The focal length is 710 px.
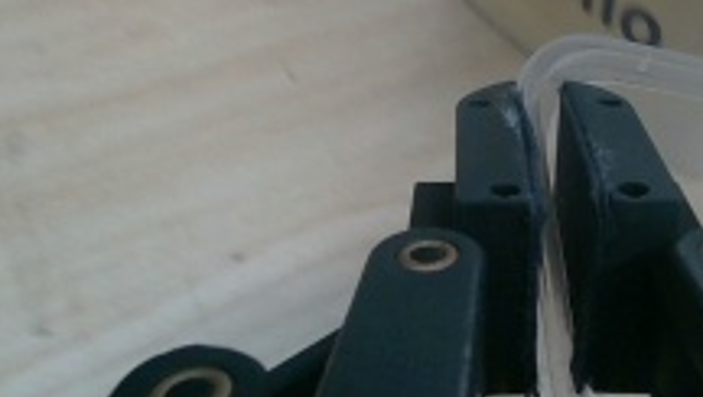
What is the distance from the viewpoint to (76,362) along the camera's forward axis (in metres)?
0.212

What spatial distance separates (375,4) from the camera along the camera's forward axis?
27.0cm

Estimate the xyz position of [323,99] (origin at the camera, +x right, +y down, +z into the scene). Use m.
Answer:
(-0.009, -0.035, 0.249)

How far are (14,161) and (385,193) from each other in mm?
120

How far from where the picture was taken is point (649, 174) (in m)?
0.078

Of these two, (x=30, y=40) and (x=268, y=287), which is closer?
(x=268, y=287)

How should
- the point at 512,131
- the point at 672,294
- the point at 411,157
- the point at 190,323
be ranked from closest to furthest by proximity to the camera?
the point at 672,294 < the point at 512,131 < the point at 190,323 < the point at 411,157

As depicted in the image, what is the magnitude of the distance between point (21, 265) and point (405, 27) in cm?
14.6

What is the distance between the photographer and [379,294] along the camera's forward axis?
0.069 m

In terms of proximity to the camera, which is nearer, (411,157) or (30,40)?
(411,157)

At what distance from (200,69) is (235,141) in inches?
1.39

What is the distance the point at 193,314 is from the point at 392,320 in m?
0.159

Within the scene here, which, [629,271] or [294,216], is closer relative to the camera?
[629,271]

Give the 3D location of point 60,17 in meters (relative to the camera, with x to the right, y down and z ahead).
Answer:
(-0.107, -0.068, 0.279)

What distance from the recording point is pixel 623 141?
0.086 m

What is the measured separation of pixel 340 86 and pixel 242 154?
0.041 m

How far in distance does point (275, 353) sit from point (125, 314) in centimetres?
4.5

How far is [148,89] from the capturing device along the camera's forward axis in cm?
25.8

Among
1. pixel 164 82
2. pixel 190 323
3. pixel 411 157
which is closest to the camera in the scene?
pixel 190 323

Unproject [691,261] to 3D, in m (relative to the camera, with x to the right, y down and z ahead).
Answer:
(0.034, 0.007, 0.068)

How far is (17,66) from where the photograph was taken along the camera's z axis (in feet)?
0.879

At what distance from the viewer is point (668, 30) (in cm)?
18.3

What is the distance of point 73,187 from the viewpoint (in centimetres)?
24.0
